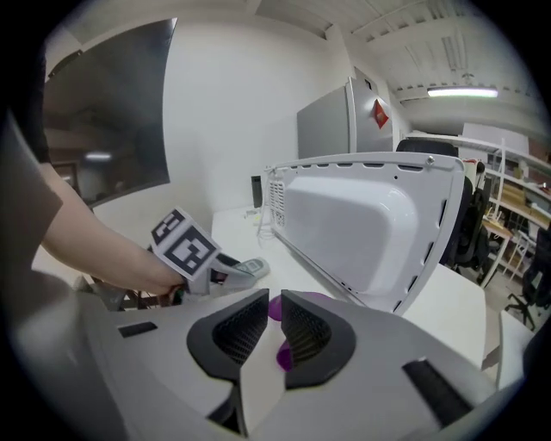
How much distance separates the camera from the spot at column 281, row 220? Tell me briefly.
Roughly 15.9 inches.
Tell me the distance from the viewpoint to the spot at column 213, row 112. Answer in a sentence.
Its depth is about 26.5 inches.
How far back from the lens is the spot at column 336, row 108? Tell me briefly.
About 22.5 inches.
How far away from the viewer does the spot at column 192, row 200 sit? Tell me briefly.
Around 31.6 inches.
Is the spot at column 297, row 300 nearer to the point the photo was taken from than the spot at column 347, row 118? Reply YES or NO.
YES
Please tell me the depth of the spot at column 240, row 195 as seen from the camera. Tell me briefly.
Depth: 37.1 inches.
Distance between the spot at column 347, row 118 and the spot at column 240, row 195 please
Tell me briefly.
Straight line: 33.2 inches.
